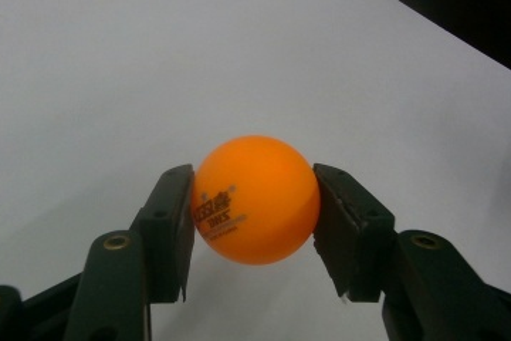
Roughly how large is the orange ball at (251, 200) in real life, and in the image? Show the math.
Actual size ≈ 3.3 cm
Endpoints: (192, 200), (320, 200)
Apparent size = 320 − 192 = 128 px
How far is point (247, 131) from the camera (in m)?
0.201
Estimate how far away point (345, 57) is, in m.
0.281
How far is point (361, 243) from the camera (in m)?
0.066
